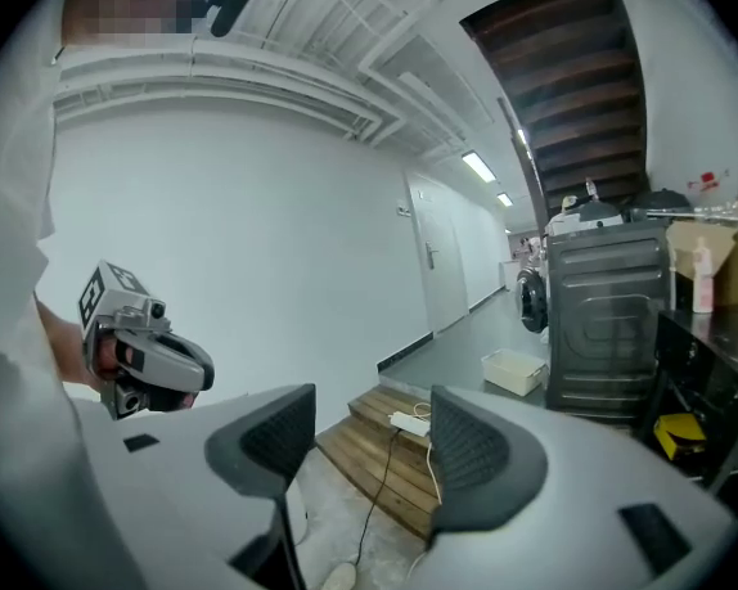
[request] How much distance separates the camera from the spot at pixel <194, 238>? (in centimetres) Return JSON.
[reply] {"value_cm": 85.2}
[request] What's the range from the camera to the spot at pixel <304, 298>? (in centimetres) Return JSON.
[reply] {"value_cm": 126.7}
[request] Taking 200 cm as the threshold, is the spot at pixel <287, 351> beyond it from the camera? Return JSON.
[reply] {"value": false}
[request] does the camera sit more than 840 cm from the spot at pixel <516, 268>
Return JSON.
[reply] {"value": false}
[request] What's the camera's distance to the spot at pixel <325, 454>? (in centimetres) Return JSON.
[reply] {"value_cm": 104.0}
